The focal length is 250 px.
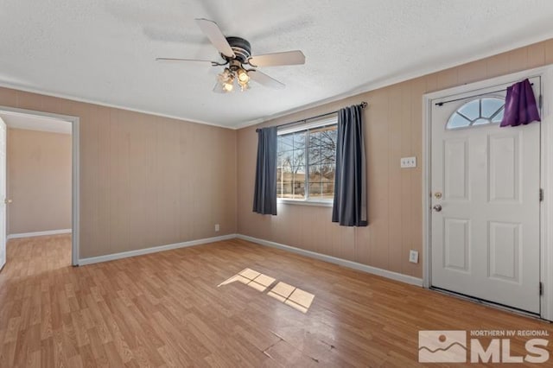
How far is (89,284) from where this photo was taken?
2943mm

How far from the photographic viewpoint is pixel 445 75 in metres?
2.70

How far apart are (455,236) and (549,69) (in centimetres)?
167

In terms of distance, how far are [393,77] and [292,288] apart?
274cm

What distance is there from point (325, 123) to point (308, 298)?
2541 millimetres

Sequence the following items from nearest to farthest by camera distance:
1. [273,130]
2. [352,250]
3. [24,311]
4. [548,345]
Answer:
1. [548,345]
2. [24,311]
3. [352,250]
4. [273,130]

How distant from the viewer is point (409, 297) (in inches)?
102

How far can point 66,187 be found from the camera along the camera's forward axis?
6047mm

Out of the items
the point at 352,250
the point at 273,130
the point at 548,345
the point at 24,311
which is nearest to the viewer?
the point at 548,345

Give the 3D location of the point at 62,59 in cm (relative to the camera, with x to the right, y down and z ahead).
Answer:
(-214, -125, 250)

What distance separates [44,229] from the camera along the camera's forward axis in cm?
573

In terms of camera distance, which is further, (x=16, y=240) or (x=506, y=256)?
(x=16, y=240)

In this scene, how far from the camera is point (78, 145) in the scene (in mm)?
3658

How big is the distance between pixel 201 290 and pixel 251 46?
2.57 meters

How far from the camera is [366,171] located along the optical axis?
3.36 m

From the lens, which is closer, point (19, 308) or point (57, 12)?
point (57, 12)

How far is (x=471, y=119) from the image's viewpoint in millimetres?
2547

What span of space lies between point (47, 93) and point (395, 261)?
509 centimetres

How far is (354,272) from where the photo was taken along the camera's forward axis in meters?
3.32

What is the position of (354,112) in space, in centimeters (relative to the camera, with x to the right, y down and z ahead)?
(105, -96, 338)

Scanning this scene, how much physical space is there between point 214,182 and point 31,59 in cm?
319

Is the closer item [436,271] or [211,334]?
[211,334]

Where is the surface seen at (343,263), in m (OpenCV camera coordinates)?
(0.96, 1.13, 3.58)
